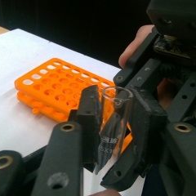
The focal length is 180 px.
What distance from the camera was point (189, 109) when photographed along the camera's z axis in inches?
4.31

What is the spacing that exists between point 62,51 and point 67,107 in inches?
11.02

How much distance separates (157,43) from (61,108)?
7.35 inches

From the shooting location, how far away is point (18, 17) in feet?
4.320

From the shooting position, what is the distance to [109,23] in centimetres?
104.0

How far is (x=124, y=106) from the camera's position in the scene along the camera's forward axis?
3.37 inches

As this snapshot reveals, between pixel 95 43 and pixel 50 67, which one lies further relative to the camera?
pixel 95 43

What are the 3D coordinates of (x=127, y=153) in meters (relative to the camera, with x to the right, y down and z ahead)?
(0.015, 0.028, 0.089)

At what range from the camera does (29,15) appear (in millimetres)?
1309

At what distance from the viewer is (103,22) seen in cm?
105.6

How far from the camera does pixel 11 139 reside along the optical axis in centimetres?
27.2

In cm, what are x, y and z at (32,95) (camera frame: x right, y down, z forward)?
(-10.9, -0.5, 29.2)

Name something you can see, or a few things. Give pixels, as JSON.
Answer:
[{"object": "clear glass tube", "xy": [113, 122]}]

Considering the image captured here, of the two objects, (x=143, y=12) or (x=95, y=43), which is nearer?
(x=143, y=12)

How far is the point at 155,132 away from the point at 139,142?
10 millimetres

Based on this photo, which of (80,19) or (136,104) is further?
(80,19)

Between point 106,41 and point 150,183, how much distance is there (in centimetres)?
96.0

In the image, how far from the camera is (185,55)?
4.71 inches
